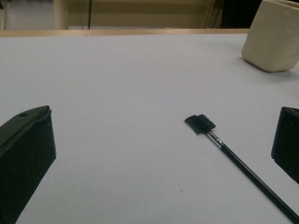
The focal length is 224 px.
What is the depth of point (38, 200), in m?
0.156
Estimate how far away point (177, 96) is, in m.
0.292
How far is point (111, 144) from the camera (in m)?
0.211
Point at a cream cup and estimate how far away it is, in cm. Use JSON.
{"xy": [283, 35], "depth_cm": 35.6}
